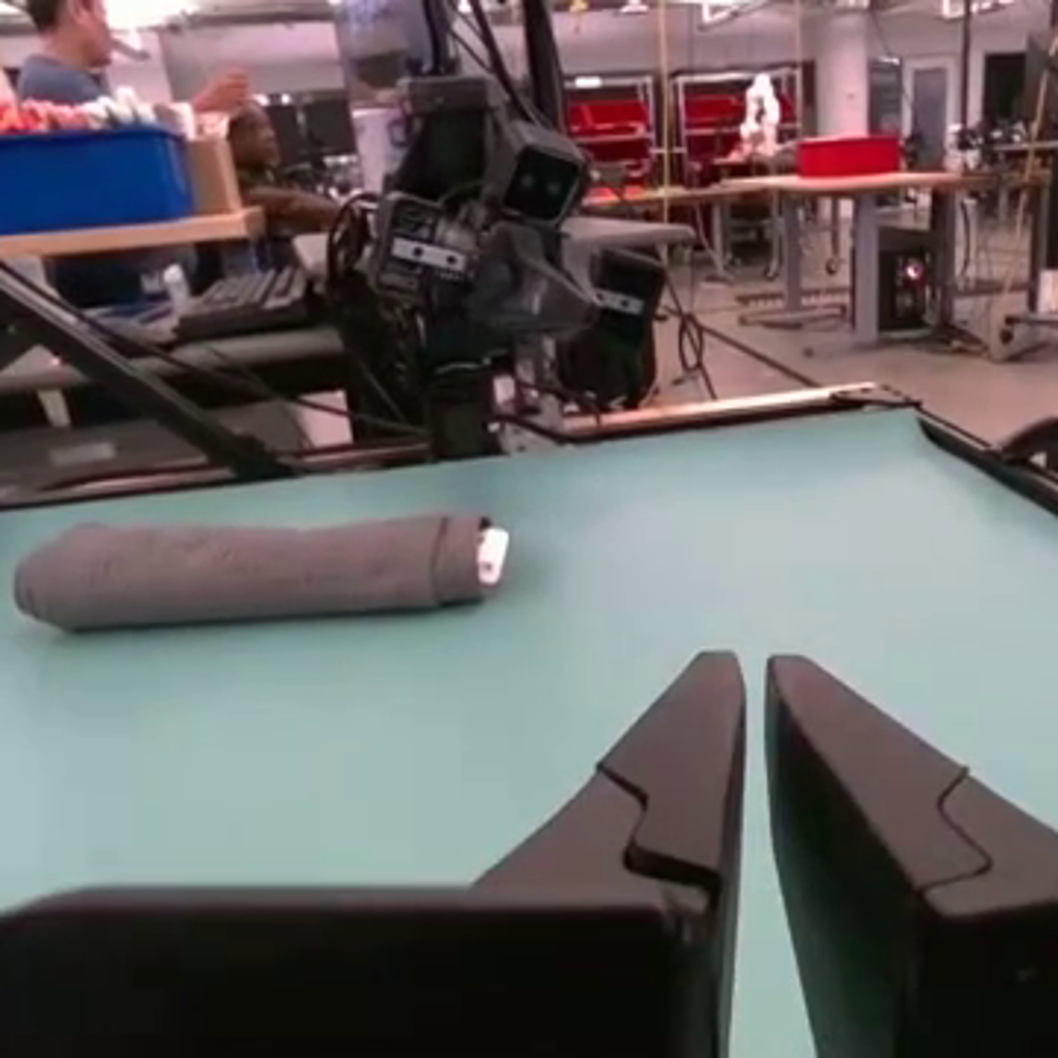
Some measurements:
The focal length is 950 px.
What's the span of the fabric seen at (116, 574) along its longest direction?
[A] 23.7 centimeters
[B] 46.3 centimeters
[C] 6.2 centimeters
[D] 12.1 centimeters
Answer:
A
Could you estimate how far the fabric seen at (116, 574) is from the camera?
[A] 418.9 centimeters
[B] 99.1 centimeters
[C] 203.8 centimeters
[D] 48.2 centimeters
Answer:
D
Looking at the fabric seen at (116, 574), how wide is it?
[A] 4.6 centimeters
[B] 2.5 centimeters
[C] 0.7 centimeters
[D] 1.4 centimeters
Answer:
A
